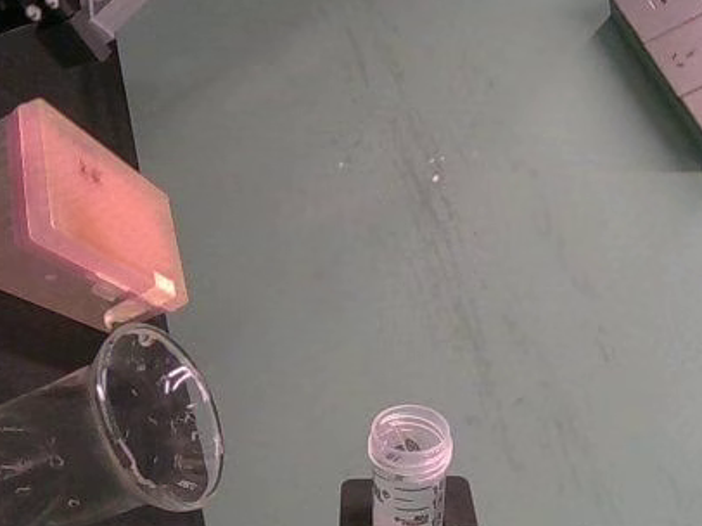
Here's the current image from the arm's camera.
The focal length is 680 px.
distance camera to the surface at (548, 296) ... 77 cm.
distance camera to the surface at (294, 118) ... 98 cm.
distance camera to the surface at (293, 57) ... 102 cm.
distance camera to the surface at (253, 123) ... 101 cm.
distance camera to the surface at (4, 371) ... 33 cm.
distance camera to the surface at (7, 320) ... 35 cm.
est. distance the surface at (548, 296) to the surface at (4, 371) ... 59 cm.
the surface at (455, 147) distance to camera ... 88 cm.
